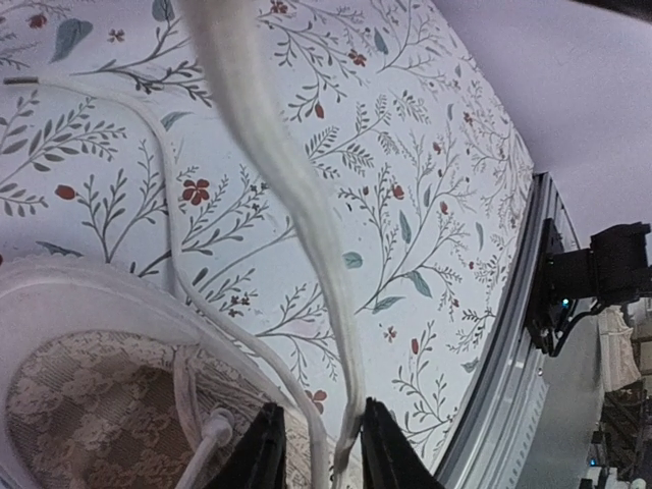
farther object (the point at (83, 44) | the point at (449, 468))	the point at (449, 468)
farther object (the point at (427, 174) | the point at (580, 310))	the point at (580, 310)
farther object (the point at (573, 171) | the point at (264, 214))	the point at (573, 171)
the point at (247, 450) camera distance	6.3 centimeters
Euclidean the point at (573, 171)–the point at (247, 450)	62.7 centimeters
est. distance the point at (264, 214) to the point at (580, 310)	47.0 centimeters
